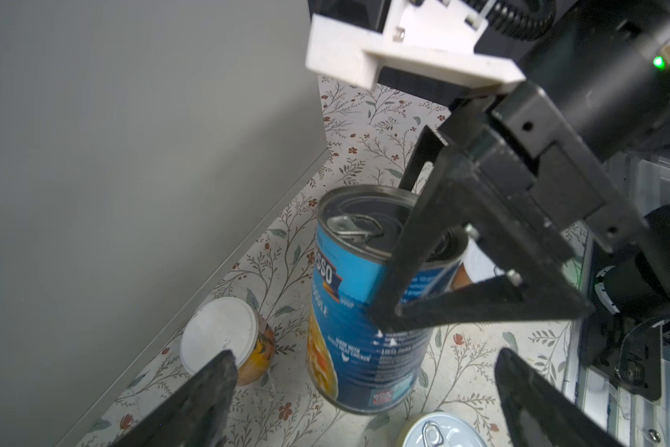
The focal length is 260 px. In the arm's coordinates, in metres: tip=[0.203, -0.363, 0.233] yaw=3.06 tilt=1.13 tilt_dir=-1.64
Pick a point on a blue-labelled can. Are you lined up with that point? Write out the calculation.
Blue-labelled can: at (362, 363)
Where the gripper would land if lowered straight down: (364, 388)
Offset right in the picture ≈ -0.001 m
Offset up in the picture ≈ 0.010 m
Picture right, in the arm's axes = (cos(yaw), sin(yaw)) = (cos(3.06), sin(3.06)) = (-0.997, 0.082)
Picture up, in the arm's axes = (-sin(yaw), cos(yaw)) = (-0.082, -0.997)
Move = offset right × picture right + offset up × picture up = -0.001 × (-0.997, 0.082) + 0.010 × (-0.082, -0.997) = (0.000, -0.010) m
New position = tip + move = (0.203, -0.363) + (0.000, -0.010) = (0.203, -0.373) m
Length of the move = √(0.000² + (-0.010)²) = 0.010 m
Lined up (within 0.02 m)? 0.010 < 0.02, so yes
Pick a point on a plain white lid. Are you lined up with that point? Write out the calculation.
Plain white lid: at (222, 326)
Where the gripper would land if lowered straight down: (364, 388)
Offset right in the picture ≈ -0.132 m
Offset up in the picture ≈ 0.056 m
Picture right, in the arm's axes = (cos(yaw), sin(yaw)) = (cos(3.06), sin(3.06)) = (-0.997, 0.082)
Picture up, in the arm's axes = (-sin(yaw), cos(yaw)) = (-0.082, -0.997)
Move = offset right × picture right + offset up × picture up = -0.132 × (-0.997, 0.082) + 0.056 × (-0.082, -0.997) = (0.127, -0.067) m
New position = tip + move = (0.203, -0.363) + (0.127, -0.067) = (0.330, -0.430) m
Length of the move = √(0.127² + (-0.067)²) = 0.144 m
Lined up (within 0.02 m)? 0.144 ≥ 0.02, so no
